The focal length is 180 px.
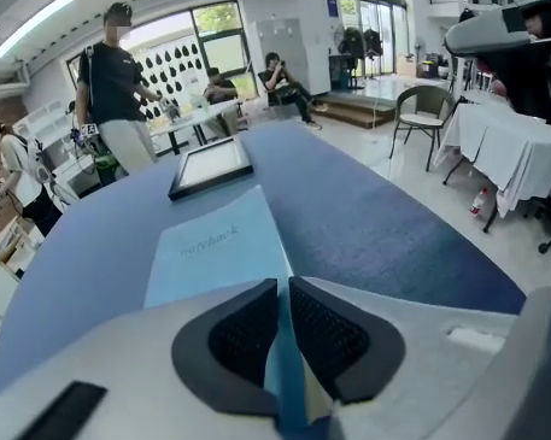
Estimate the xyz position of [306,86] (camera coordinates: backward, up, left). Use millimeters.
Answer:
(-3132, 2797, -654)

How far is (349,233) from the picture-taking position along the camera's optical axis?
185 millimetres

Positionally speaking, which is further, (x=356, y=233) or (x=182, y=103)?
(x=182, y=103)

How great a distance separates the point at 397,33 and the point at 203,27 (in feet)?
19.681

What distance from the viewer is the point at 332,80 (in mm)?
3373

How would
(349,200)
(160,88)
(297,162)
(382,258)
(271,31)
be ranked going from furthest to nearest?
(160,88) → (271,31) → (297,162) → (349,200) → (382,258)

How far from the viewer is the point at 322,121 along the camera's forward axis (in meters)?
2.745

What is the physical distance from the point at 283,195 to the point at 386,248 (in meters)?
0.144

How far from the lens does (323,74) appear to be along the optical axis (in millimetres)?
3058

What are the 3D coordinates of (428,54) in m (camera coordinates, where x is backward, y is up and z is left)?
(-3.429, 5.458, -5.380)

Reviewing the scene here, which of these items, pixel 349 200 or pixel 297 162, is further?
pixel 297 162

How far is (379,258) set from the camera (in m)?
0.158

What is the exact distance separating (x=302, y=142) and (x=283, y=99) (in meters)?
2.695

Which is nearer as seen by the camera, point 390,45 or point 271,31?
point 271,31

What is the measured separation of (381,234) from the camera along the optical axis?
17.4 cm

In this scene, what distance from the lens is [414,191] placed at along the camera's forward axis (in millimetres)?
1305

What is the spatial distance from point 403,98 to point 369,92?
2127 mm

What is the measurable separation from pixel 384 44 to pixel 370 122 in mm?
4605

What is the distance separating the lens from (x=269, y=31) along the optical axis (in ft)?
7.225

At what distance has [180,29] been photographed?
207.9 cm

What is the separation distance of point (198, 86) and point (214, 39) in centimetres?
118.2

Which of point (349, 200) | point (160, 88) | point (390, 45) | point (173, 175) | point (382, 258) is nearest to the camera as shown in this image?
point (382, 258)

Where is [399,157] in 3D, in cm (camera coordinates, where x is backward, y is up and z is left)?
(-164.3, 63.6, -135.3)
